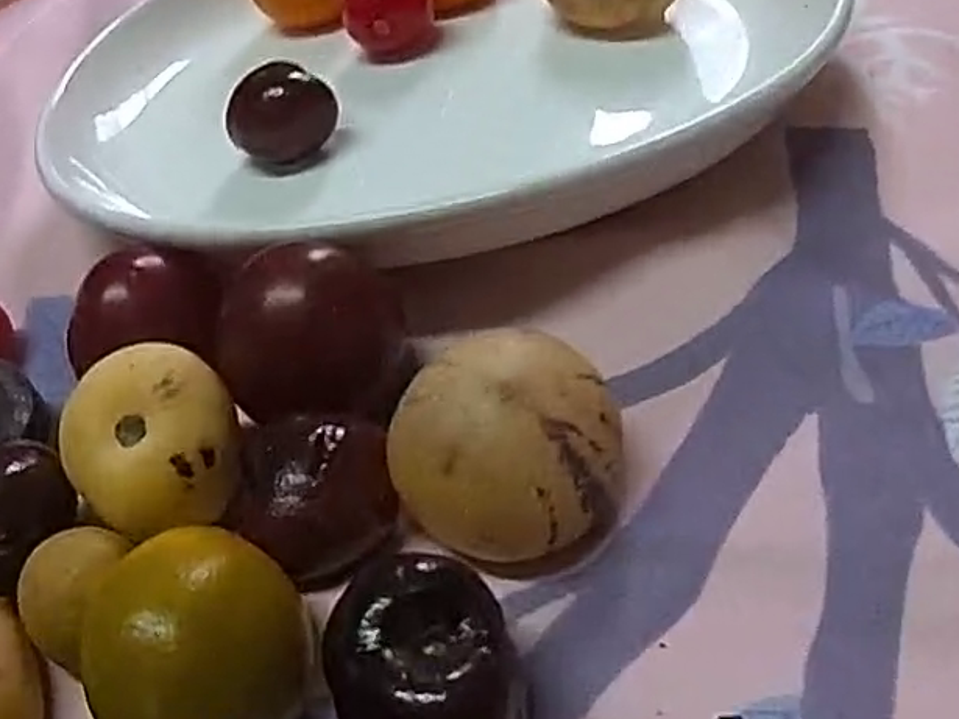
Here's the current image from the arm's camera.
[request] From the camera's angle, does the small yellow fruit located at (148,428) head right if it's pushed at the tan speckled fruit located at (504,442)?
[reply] Yes
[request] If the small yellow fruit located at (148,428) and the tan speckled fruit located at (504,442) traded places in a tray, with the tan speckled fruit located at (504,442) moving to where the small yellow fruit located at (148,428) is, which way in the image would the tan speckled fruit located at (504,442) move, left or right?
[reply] Left
